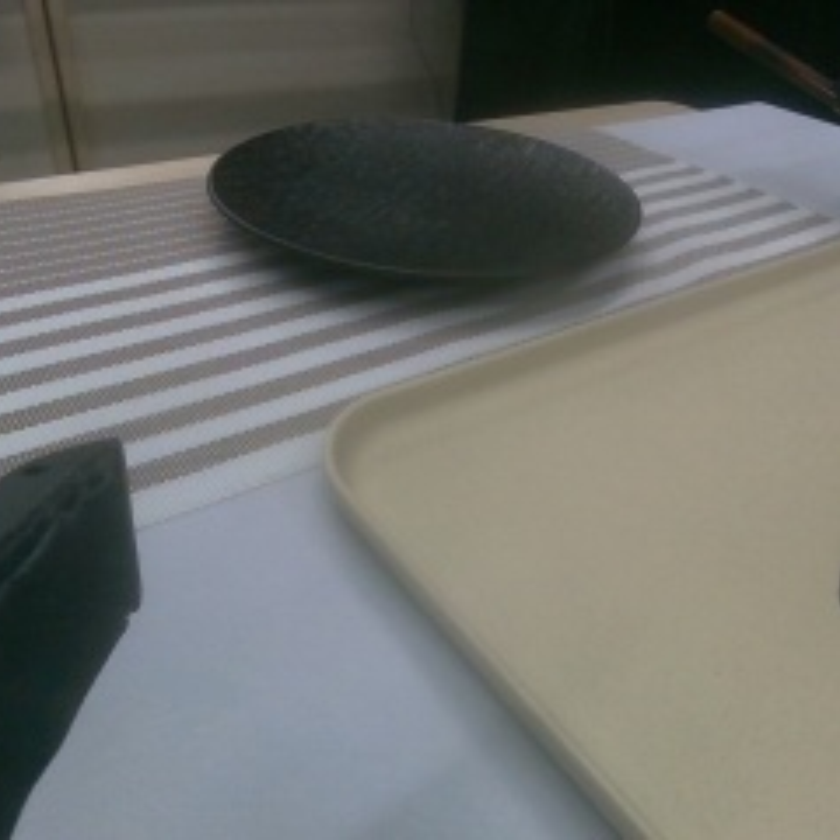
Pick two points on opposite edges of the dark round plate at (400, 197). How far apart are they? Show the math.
Physical span ≈ 20.1 cm
Opposite edges: (212, 179), (637, 217)
Apparent span = sqrt((637 - 212)^2 + (217 - 179)^2) = 427 px
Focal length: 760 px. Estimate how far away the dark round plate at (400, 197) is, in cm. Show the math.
Distance from the camera = focal length * physical span / apparent span = 760 * 20.1 / 427 = 35.8 cm
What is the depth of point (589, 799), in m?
0.155
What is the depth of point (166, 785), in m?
0.152
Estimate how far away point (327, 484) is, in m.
0.227
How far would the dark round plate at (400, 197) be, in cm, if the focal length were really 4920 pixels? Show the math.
Distance from the camera = focal length * physical span / apparent span = 4920 * 20.1 / 427 = 231.6 cm
